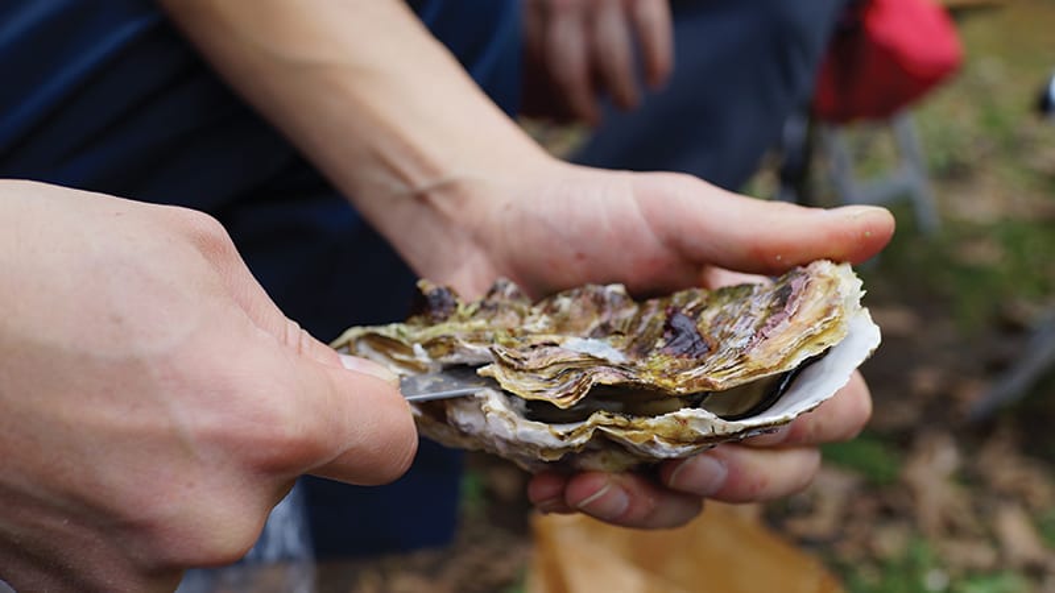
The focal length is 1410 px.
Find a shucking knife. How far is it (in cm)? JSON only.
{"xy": [443, 384], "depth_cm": 35.2}
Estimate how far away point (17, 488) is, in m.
0.287
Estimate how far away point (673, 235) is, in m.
0.394
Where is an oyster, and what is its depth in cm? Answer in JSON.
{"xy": [629, 364], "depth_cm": 34.6}
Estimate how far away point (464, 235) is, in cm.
43.8
